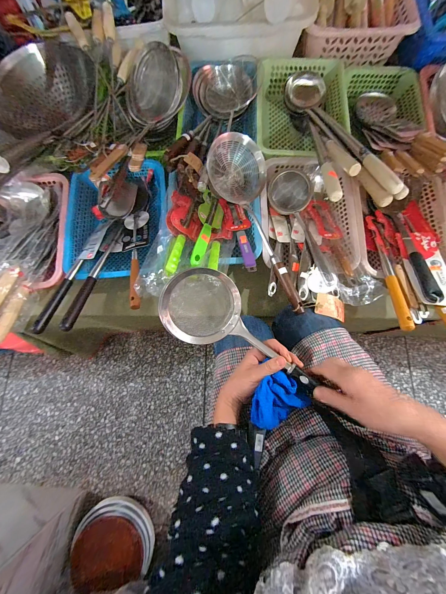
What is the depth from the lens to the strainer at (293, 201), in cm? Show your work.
Edge pixels: (296, 170), (327, 287)
Physical size across the line of sight ≈ 28.5 cm
Size in the image = √((327 - 296)² + (287 - 170)²) = 121 px
Focal length ≈ 230 px
Distance = focal length × physical size / size in the image = 230 × 28.5 / 121 = 54.2 cm
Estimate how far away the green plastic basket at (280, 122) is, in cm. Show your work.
Edge pixels: (302, 58), (302, 156)
Physical size across the line of sight ≈ 28.3 cm
Size in the image = 156 - 58 = 98 px
Distance = focal length × physical size / size in the image = 230 × 28.3 / 98 = 66.4 cm
